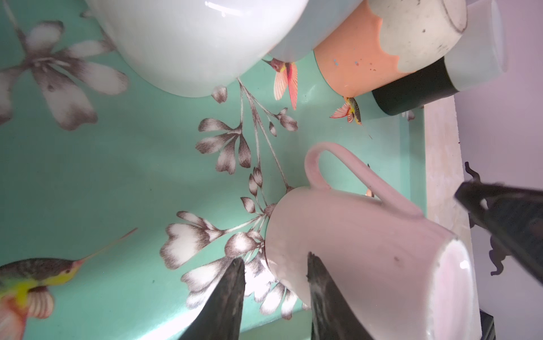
Measured along the approach axis, the fingertips are short of the teal flowered tray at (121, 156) by 37 mm.
From the hand's current position, the cream mug at (396, 262) is to the right.
To line the gripper up with the handle, it should move 66 mm to the right and 24 mm up.
